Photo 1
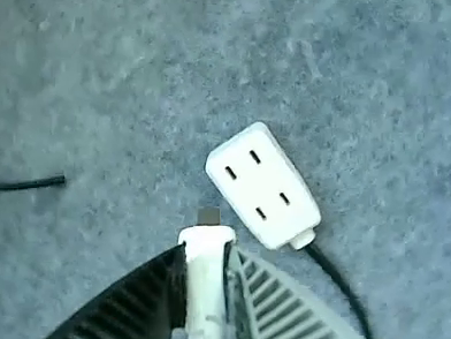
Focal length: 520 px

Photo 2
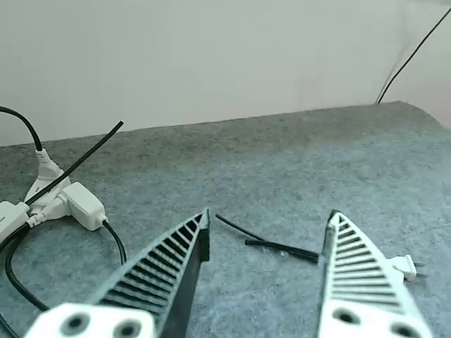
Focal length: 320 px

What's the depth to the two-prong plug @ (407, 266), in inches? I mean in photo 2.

12.3in

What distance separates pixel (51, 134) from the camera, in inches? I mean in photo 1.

9.5in

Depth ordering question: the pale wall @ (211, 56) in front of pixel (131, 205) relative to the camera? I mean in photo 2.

No

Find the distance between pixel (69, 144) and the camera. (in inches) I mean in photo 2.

16.8in

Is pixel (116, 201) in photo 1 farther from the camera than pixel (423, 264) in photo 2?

No

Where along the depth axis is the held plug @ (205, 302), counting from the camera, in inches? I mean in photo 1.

5.2in

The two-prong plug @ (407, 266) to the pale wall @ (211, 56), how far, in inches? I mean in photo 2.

14.1in

